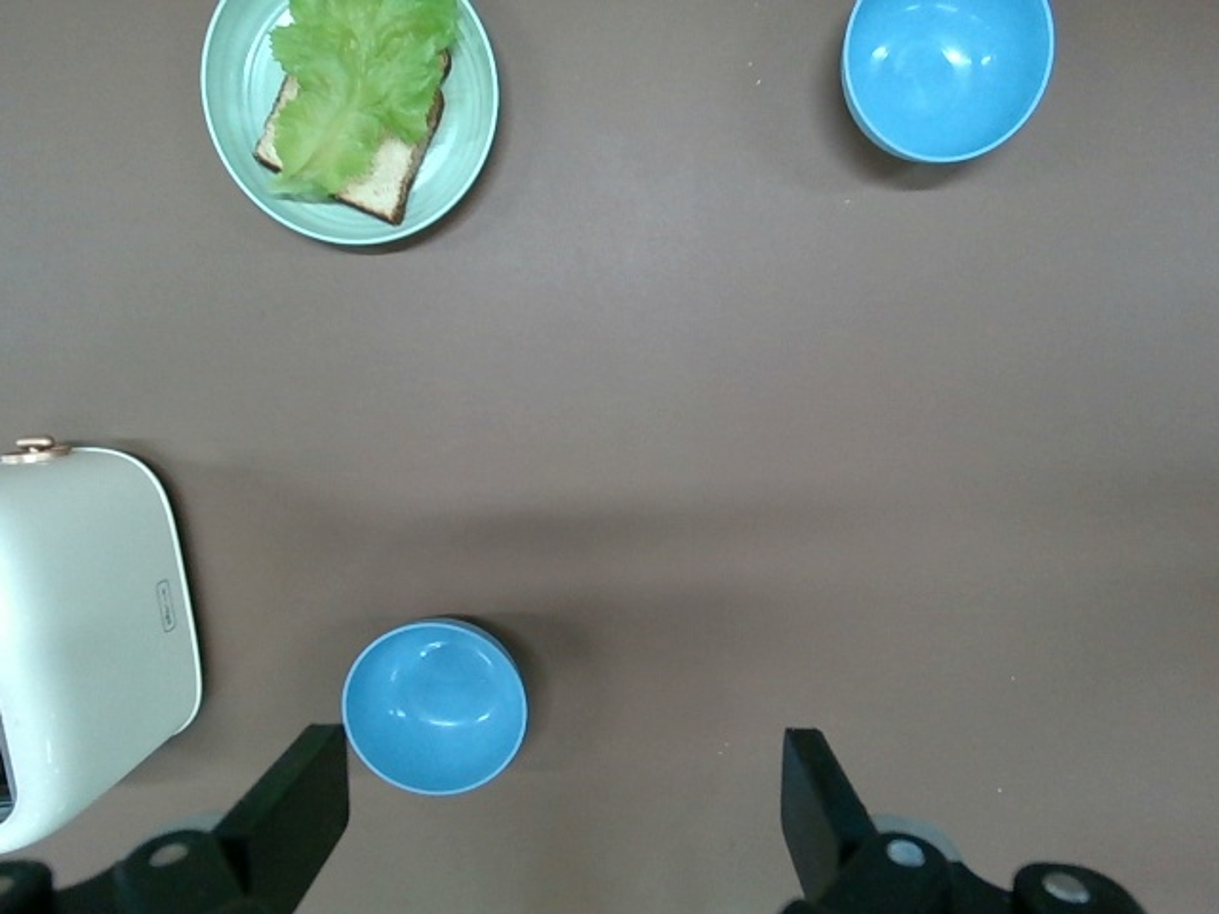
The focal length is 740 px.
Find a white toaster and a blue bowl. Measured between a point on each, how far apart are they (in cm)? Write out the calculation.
White toaster: pixel (99, 646), depth ≈ 46.4 cm
Blue bowl: pixel (433, 694), depth ≈ 59.0 cm
Offset across the image ≈ 19.3 cm
Depth offset = 59.0 − 46.4 = 12.6 cm
Straight-line distance = √(offset across the image² + depth offset²) = √(19.3² + 12.6²) = 23.0 cm
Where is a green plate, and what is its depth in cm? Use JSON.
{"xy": [239, 75], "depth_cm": 50.0}
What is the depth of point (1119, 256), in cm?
53.8
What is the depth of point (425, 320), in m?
0.545
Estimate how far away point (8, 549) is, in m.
0.409
